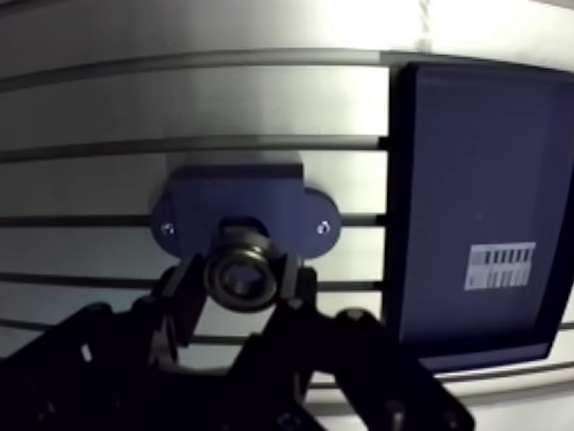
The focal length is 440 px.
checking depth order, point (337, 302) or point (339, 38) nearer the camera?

point (339, 38)

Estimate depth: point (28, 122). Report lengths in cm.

approx. 25.0 centimeters

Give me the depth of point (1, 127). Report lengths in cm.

approx. 25.2 centimeters

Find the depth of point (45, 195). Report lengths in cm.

approx. 27.3 centimeters

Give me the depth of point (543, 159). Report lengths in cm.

approx. 24.1 centimeters

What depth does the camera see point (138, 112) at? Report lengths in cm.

approx. 24.7 centimeters

